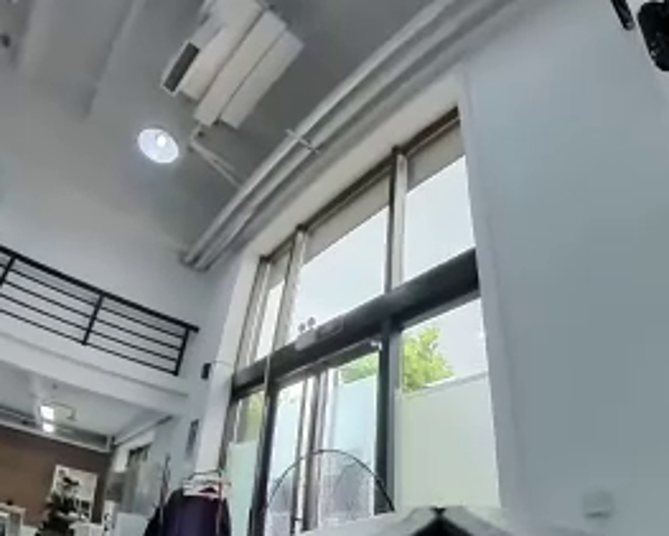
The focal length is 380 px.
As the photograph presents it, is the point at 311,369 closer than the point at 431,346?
No

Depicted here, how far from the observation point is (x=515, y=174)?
6.555ft

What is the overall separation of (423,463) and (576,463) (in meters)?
1.11

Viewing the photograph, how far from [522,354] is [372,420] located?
1368 mm

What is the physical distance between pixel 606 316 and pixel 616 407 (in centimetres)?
36.9

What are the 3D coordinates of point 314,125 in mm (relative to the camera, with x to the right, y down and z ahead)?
(-251, -1542, 4190)

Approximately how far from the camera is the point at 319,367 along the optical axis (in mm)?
3318

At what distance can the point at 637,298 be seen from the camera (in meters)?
1.15

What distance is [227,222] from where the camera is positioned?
220.98 inches

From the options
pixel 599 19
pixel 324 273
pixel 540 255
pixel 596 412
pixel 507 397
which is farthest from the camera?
pixel 324 273

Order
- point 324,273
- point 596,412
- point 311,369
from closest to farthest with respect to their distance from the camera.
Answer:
point 596,412
point 311,369
point 324,273

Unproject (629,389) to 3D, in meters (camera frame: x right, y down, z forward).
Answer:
(1.016, 0.415, 1.036)

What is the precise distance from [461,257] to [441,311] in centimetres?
38.4

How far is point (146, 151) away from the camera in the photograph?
15.862 feet

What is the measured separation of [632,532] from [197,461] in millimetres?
4287

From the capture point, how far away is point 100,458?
7.15 meters

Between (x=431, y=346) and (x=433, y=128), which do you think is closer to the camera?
(x=431, y=346)

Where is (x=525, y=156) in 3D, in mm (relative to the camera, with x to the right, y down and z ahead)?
(1057, -672, 1999)

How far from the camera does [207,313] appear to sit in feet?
19.24

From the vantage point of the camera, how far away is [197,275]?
20.748 feet

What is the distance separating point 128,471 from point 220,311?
2701mm

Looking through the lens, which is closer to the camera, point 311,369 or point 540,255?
point 540,255

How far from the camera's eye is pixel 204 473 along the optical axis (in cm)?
353.7
